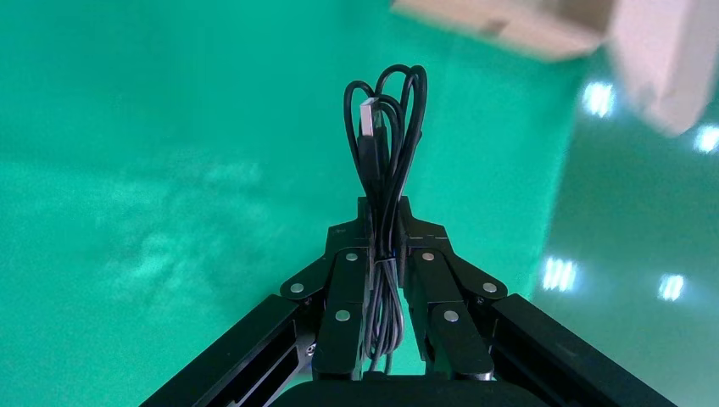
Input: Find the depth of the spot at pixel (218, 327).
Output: Around 293 millimetres
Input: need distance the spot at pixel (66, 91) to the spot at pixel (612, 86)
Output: Around 482 millimetres
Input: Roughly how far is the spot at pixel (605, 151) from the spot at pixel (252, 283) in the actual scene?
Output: Around 380 millimetres
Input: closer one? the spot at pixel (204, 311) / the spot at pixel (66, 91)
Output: The spot at pixel (66, 91)
